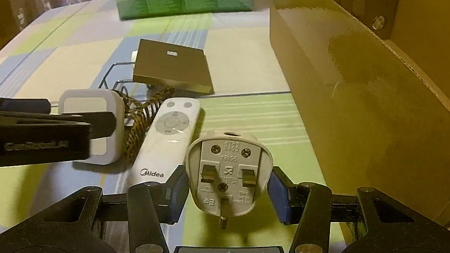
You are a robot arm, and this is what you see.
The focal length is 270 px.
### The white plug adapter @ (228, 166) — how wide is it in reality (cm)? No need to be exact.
4

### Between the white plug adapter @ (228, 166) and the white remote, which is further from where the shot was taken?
white remote

